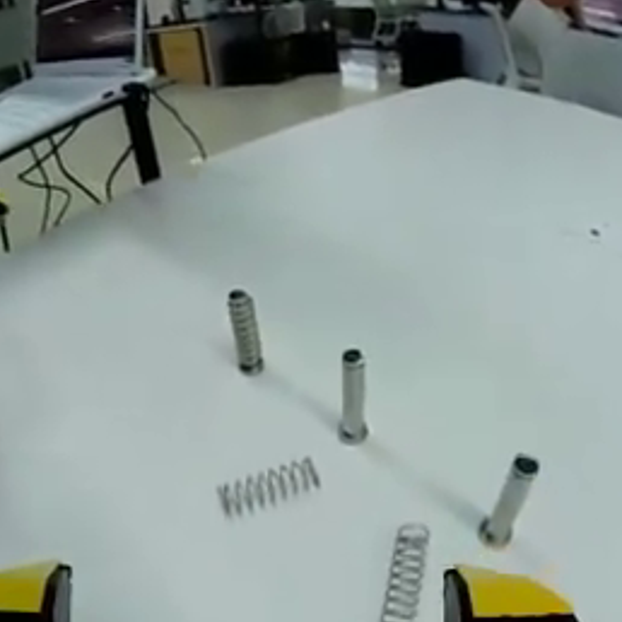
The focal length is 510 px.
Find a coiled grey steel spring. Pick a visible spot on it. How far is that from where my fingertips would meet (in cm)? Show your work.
Where the fingertips would meet: at (260, 586), depth ≈ 12.5 cm
Coiled grey steel spring: at (288, 480), depth ≈ 26.5 cm
Forward = object depth - fingertip depth = 26.5 - 12.5 = 14.0 cm
Right of the fingertips ≈ 1.9 cm
Down from the fingertips ≈ 0.6 cm
Total distance = √(forward² + right² + down²) = √(14.0² + 1.9² + 0.6²) = 14.1 cm
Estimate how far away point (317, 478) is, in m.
0.26
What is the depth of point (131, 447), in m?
0.30
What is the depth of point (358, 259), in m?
0.42
